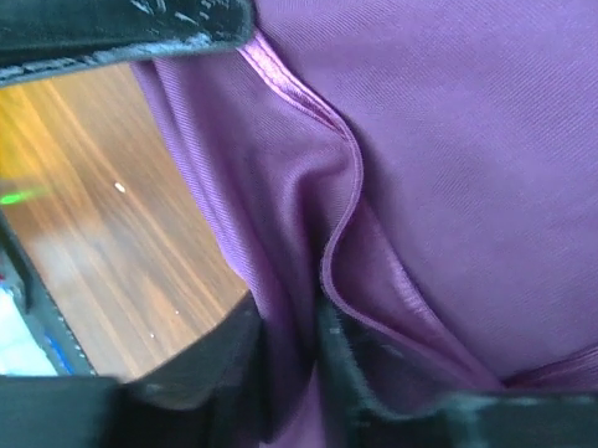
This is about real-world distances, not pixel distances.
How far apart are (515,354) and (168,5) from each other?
110 millimetres

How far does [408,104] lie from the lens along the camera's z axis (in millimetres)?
103

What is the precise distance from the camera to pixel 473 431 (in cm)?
3.1

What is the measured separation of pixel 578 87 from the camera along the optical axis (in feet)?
0.269

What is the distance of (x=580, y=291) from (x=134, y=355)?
27.8 centimetres

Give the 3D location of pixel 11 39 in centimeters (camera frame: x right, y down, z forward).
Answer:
(-6.2, -4.0, 10.4)

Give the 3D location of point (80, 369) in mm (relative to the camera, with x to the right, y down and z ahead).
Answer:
(-194, 128, 424)

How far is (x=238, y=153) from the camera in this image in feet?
0.421

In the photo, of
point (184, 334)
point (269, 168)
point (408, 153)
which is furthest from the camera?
point (184, 334)

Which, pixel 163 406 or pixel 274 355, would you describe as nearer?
pixel 163 406

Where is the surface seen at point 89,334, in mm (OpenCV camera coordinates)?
(-162, 85, 372)

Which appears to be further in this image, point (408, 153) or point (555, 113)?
point (408, 153)

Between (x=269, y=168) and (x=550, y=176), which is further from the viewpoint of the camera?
(x=269, y=168)

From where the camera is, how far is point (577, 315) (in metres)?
0.095

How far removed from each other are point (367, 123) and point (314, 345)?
2.31 inches

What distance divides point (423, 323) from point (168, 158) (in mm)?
124

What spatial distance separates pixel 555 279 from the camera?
9.6 centimetres

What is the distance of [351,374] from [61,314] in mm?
402

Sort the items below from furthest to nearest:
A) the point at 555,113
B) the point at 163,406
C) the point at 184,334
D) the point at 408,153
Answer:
the point at 184,334
the point at 408,153
the point at 555,113
the point at 163,406

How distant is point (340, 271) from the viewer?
0.407 feet

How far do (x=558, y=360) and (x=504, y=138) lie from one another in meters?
0.048

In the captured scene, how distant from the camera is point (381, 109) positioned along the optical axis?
0.353 feet

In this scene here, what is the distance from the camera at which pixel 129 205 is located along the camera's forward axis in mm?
237
